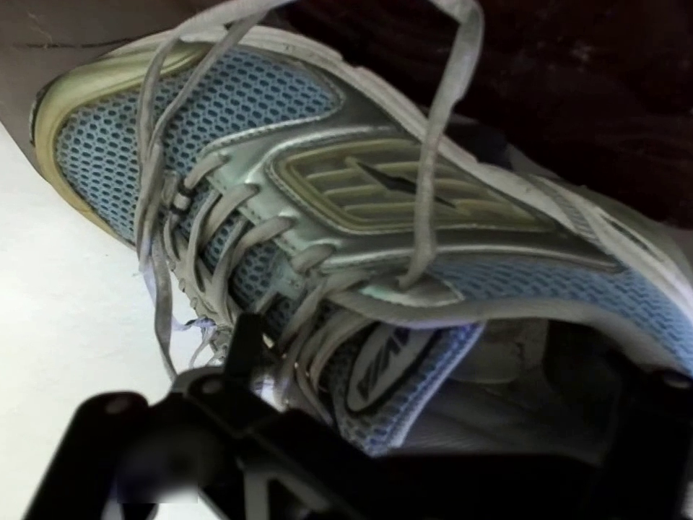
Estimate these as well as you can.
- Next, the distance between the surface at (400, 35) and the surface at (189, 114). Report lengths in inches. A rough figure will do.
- 3 inches.
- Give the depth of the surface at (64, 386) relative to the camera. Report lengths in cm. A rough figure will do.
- 61 centimetres.
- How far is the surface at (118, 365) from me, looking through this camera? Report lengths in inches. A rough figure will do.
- 25 inches.
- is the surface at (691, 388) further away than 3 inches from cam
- Yes.
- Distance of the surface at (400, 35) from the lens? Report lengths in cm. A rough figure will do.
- 19 centimetres.
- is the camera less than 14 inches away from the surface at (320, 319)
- Yes.
